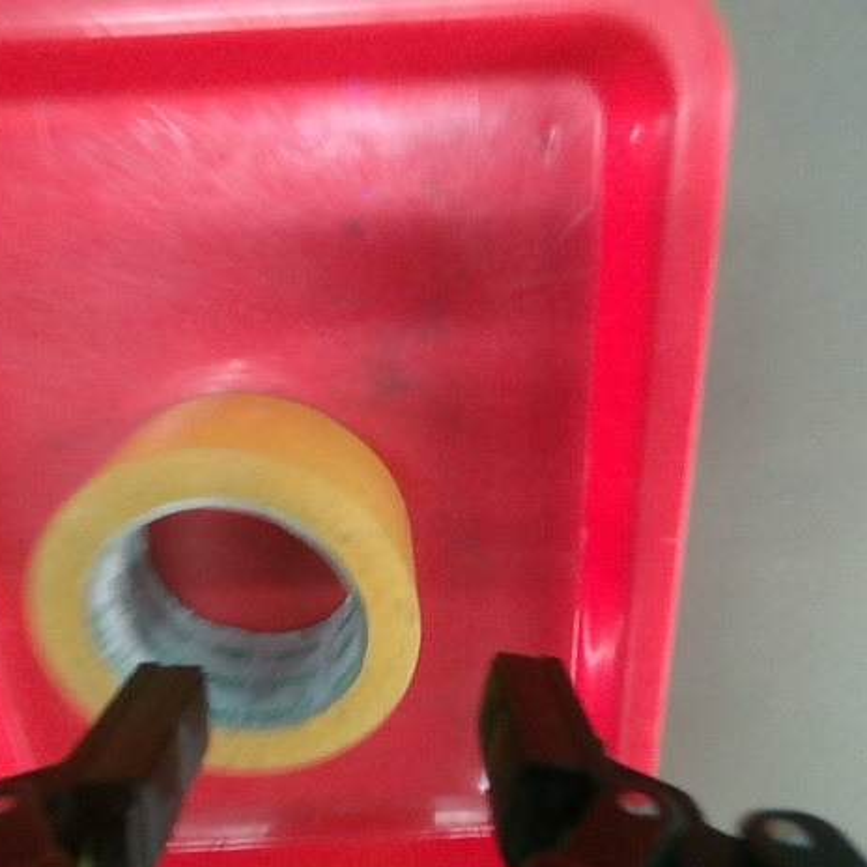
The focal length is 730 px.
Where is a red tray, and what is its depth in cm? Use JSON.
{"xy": [425, 223], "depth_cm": 21.3}
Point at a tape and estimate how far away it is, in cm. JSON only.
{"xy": [298, 696], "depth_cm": 23.3}
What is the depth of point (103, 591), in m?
0.213
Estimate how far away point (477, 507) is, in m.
0.248
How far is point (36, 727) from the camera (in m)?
0.278
